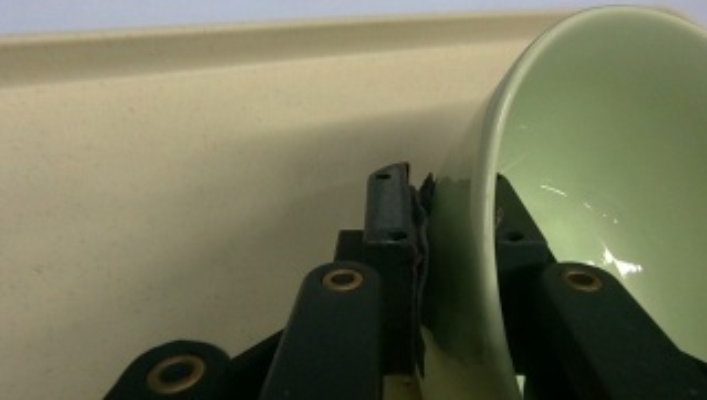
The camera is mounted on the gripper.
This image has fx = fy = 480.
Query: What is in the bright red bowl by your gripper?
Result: The bowl is pale green, not red, and looks empty.
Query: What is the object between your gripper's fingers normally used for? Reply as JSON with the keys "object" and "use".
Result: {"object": "bowl", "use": "holding or serving food"}
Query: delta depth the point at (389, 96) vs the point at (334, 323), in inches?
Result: About 4.3 in.
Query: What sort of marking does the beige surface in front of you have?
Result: Small, faint speckles
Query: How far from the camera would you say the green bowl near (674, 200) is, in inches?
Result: 6.3 in or so.
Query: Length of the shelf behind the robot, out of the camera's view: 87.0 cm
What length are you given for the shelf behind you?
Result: 87.0 cm
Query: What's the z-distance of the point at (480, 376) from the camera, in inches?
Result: The point at (480, 376) sits about 2.8 in away.
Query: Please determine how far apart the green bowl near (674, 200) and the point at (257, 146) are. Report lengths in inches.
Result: Roughly 5.6 in in a straight line.
